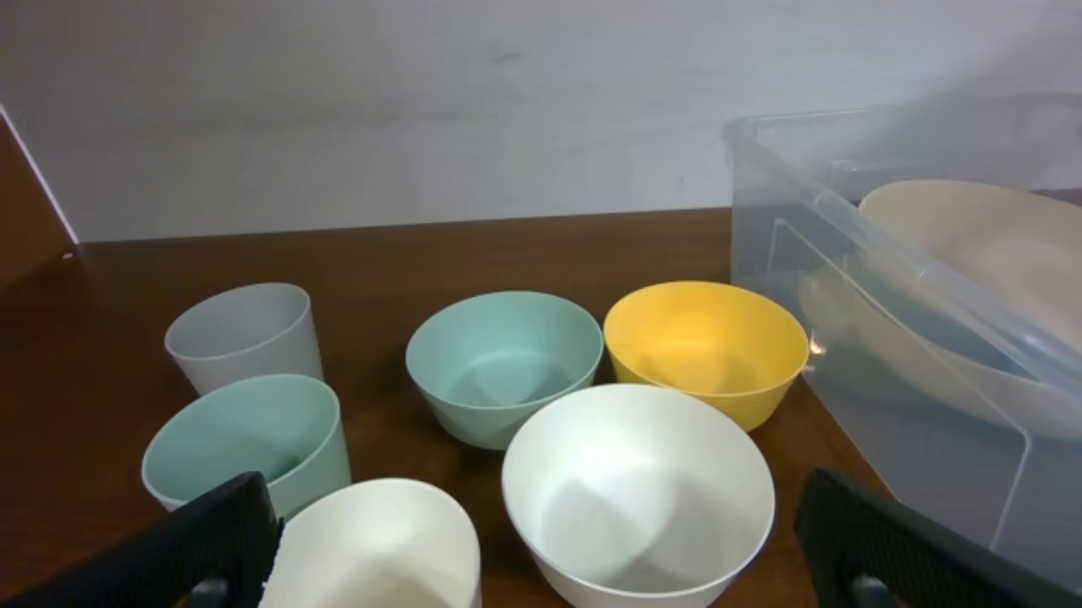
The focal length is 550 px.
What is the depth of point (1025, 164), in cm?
42.6
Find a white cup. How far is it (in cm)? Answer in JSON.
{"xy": [215, 328], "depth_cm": 32.6}
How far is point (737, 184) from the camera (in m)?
0.405
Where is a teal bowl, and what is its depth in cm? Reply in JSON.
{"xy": [504, 352], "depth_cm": 39.3}
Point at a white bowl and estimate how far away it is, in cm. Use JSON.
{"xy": [639, 487], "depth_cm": 28.2}
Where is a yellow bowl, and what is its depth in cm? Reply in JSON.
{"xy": [704, 340], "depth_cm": 39.0}
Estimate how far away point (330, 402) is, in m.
0.249
